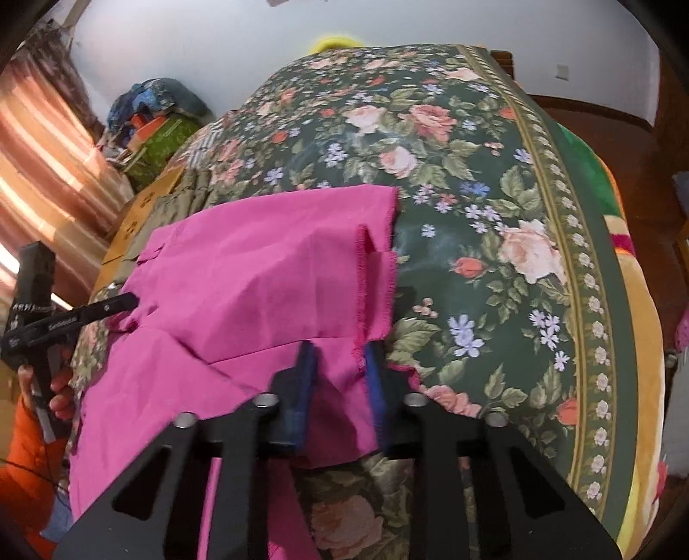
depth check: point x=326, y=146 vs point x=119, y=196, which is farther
Point x=119, y=196
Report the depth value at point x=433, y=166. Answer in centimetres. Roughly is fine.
21 centimeters
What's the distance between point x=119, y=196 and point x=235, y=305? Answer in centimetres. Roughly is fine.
188 centimeters
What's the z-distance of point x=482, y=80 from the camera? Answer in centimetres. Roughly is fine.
23 centimeters
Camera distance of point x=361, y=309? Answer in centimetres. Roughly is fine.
12 centimeters
